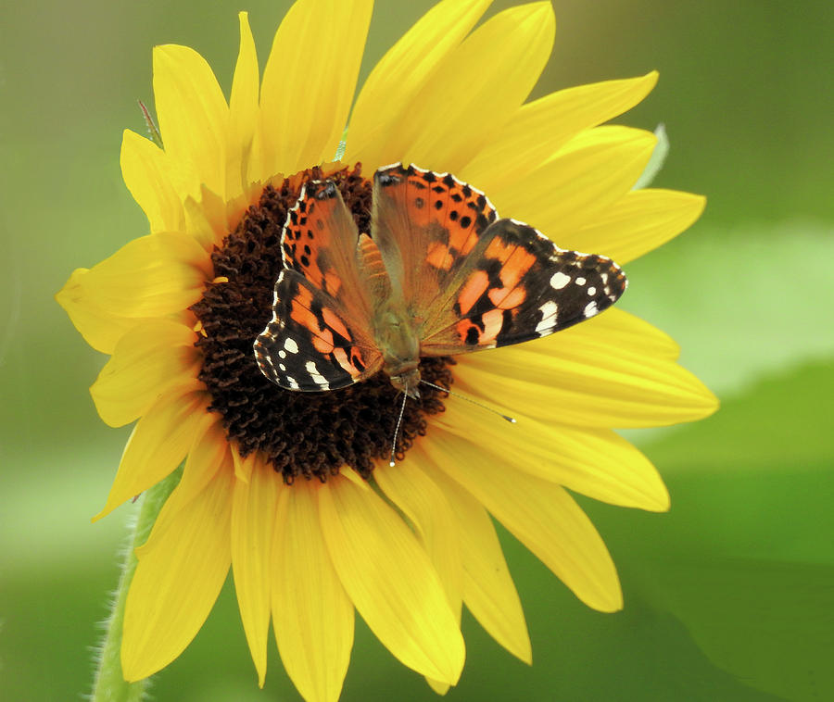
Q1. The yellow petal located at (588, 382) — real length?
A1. about 3.6 centimetres

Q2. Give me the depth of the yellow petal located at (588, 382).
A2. about 19.6 centimetres

